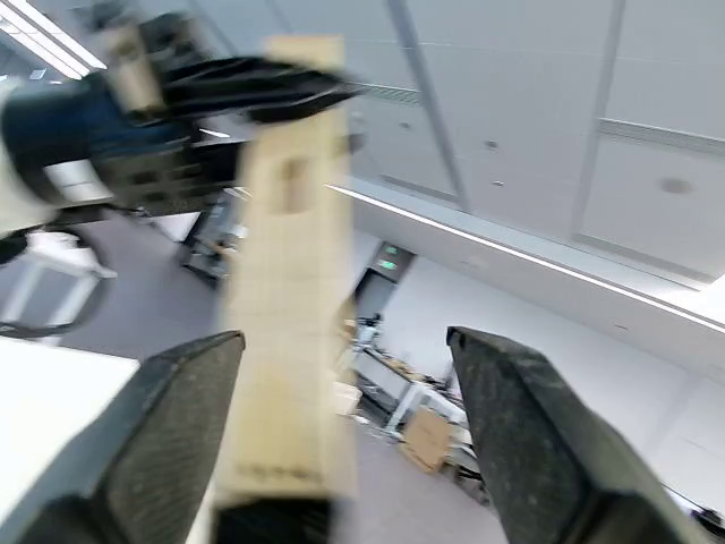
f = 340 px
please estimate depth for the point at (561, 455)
54 mm

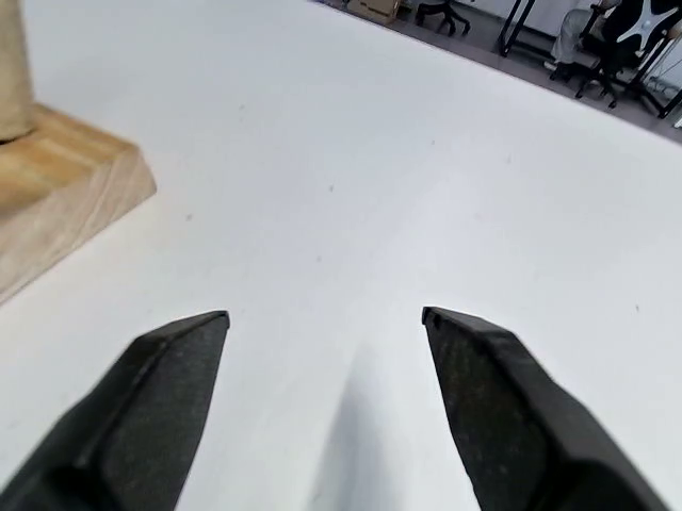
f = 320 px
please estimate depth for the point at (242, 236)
162 mm

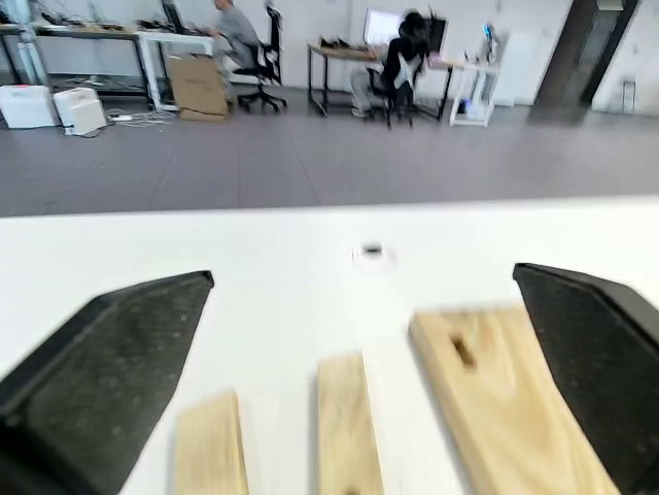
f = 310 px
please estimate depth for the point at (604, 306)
64 mm

